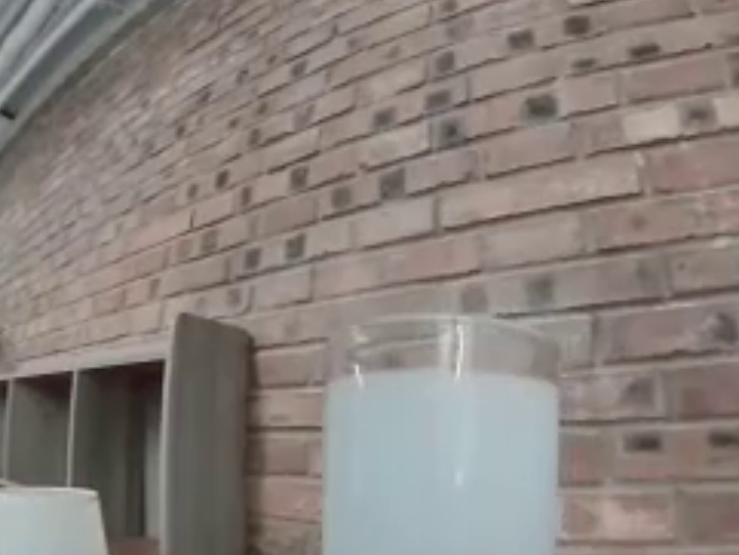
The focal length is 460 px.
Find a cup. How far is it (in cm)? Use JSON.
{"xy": [440, 522], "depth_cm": 8.3}
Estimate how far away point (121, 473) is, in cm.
67.9
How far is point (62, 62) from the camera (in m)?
1.53
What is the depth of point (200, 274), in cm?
75.5
